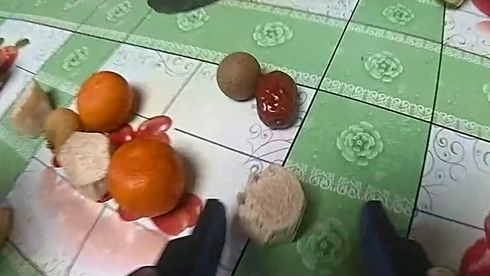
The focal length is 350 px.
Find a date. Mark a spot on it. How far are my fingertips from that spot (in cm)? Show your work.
Where the fingertips would meet: pixel (294, 215), depth ≈ 12.9 cm
Date: pixel (277, 94), depth ≈ 15.6 cm
Forward = object depth - fingertip depth = 15.6 - 12.9 = 2.7 cm
Right of the fingertips ≈ -0.7 cm
Down from the fingertips ≈ -4.7 cm
Straight-line distance = sqrt(forward^2 + right^2 + down^2) = sqrt(2.7^2 + (-0.7)^2 + (-4.7)^2) = 5.5 cm
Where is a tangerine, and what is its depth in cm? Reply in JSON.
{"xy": [104, 96], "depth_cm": 15.5}
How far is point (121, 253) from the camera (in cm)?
12.9
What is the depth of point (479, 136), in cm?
15.5
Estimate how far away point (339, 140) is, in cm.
15.8
